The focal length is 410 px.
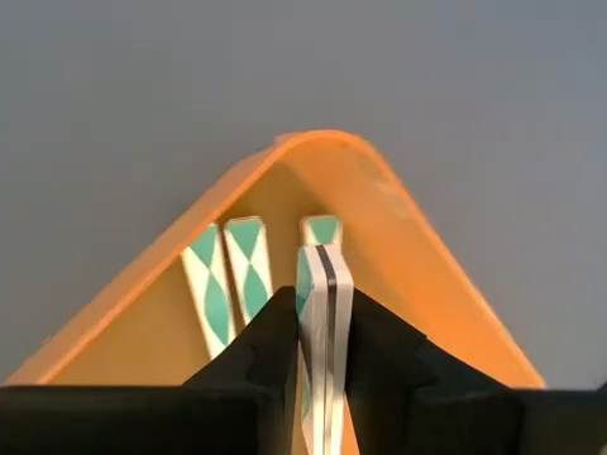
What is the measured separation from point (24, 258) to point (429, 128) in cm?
20.0

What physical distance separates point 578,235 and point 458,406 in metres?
0.27

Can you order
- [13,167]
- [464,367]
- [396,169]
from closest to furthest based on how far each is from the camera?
1. [464,367]
2. [13,167]
3. [396,169]

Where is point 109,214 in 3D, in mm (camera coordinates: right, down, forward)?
(-85, -6, 173)

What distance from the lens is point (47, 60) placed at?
152mm

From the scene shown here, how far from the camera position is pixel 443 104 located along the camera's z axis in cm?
21.3

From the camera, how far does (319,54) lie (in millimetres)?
186

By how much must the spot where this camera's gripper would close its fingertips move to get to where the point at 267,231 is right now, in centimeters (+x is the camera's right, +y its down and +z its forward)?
(-1.9, -1.8, 7.2)

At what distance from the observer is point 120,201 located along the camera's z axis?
174mm

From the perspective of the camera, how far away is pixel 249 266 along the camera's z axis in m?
0.17

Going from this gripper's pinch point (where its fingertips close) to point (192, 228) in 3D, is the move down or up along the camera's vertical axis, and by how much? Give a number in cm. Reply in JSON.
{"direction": "up", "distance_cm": 2.0}

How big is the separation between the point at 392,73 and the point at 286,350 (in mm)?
168

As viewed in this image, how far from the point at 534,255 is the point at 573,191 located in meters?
0.04

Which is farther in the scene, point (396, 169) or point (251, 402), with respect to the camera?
point (396, 169)

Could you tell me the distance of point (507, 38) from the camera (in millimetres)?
216

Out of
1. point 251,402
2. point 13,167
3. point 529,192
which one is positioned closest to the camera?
point 251,402

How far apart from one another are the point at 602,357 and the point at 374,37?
284mm

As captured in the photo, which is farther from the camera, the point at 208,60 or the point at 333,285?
the point at 208,60

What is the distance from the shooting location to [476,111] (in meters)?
0.22

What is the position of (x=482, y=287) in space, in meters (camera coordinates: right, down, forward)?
(0.108, 0.037, 0.255)

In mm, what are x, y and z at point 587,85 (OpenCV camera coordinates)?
(160, -80, 240)

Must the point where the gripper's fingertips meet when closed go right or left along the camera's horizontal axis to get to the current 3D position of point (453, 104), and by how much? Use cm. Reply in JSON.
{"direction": "right", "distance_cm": 7.4}

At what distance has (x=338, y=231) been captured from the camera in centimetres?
17.7

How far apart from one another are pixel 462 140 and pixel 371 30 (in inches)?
3.00

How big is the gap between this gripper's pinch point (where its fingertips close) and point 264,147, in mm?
99

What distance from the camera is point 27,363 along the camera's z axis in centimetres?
17.1

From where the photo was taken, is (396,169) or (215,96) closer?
(215,96)
